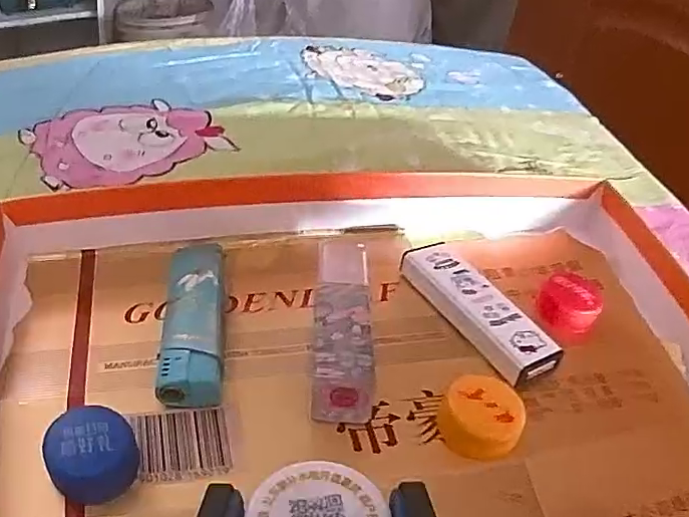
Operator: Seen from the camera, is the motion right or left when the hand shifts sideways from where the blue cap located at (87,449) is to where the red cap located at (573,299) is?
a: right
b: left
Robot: a
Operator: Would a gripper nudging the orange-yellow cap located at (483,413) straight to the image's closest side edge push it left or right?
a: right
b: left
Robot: a
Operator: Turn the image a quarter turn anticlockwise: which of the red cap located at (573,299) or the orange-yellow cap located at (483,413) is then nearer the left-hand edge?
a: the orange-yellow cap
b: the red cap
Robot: b
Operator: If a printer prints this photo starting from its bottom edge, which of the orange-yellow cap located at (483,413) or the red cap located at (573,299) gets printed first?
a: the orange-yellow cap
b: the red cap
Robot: a
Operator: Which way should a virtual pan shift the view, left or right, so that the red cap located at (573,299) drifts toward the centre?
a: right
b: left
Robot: a
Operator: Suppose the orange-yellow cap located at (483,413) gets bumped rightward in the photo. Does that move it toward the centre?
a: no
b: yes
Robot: a
